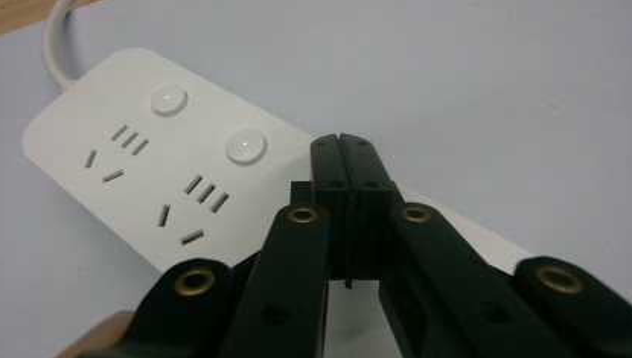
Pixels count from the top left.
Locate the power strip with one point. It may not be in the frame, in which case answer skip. x=90, y=125
